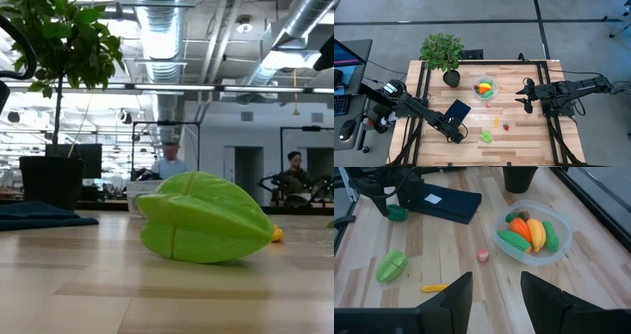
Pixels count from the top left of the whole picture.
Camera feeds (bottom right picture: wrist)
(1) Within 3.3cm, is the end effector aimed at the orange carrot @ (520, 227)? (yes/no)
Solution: No
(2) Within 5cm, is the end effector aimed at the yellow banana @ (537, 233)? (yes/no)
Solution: No
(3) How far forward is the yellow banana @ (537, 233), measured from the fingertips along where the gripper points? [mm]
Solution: 251mm
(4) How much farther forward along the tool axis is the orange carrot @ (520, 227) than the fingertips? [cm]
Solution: 26.7cm
